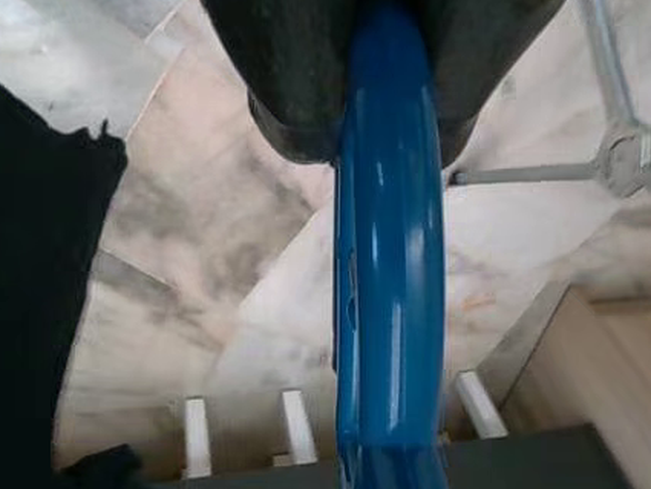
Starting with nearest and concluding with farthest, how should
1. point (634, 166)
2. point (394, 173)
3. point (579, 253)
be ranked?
point (394, 173), point (634, 166), point (579, 253)

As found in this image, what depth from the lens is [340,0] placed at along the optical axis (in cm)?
6.2

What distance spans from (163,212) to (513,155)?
22.61 inches

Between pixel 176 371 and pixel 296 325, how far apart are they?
0.247m

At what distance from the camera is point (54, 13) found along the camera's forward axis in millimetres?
723

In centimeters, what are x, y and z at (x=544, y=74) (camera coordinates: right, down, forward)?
(33.6, -26.1, 91.4)

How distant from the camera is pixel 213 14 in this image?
6.5 cm

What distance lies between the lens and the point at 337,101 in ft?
0.240

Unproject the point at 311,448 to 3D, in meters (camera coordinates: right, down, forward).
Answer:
(-0.026, 0.384, 1.186)

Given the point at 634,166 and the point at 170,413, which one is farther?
the point at 170,413

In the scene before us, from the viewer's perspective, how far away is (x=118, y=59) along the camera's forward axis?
775mm

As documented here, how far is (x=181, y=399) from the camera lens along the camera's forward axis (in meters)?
1.260

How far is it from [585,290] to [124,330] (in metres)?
0.935

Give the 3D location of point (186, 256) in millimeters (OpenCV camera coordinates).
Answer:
(-228, 19, 1015)

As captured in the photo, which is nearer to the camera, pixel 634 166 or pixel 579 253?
pixel 634 166

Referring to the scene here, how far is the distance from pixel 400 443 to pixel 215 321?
1.088m

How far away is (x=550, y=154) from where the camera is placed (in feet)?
3.355

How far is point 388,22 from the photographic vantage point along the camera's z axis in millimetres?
66

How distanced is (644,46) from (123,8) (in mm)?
763

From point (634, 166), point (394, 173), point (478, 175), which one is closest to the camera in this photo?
point (394, 173)

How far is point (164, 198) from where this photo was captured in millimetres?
930

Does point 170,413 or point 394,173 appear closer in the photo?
point 394,173

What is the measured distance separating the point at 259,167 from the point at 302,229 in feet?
0.487
